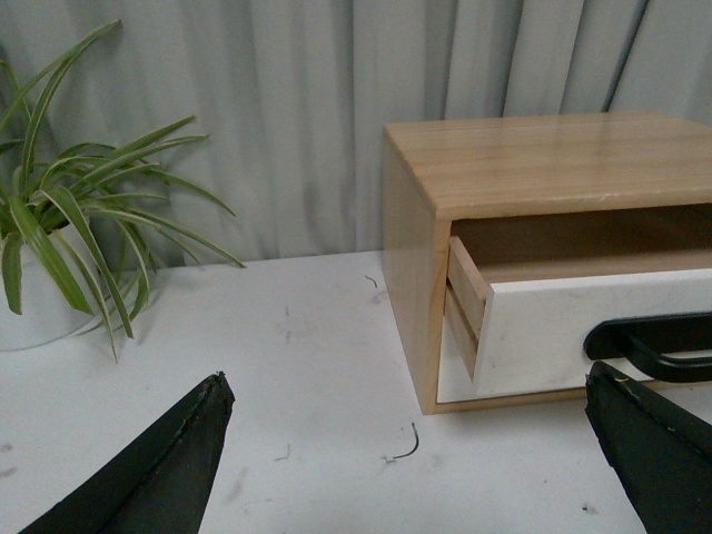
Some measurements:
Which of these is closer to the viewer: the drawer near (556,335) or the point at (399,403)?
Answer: The drawer near (556,335)
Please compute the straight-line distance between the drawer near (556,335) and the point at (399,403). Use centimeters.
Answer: 20.7 centimeters
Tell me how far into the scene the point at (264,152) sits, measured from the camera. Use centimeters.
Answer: 57.2 centimeters
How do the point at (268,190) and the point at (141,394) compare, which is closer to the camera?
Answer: The point at (141,394)
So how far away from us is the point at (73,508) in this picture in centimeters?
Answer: 6.3 centimeters
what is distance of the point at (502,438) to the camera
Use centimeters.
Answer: 38.7 centimeters
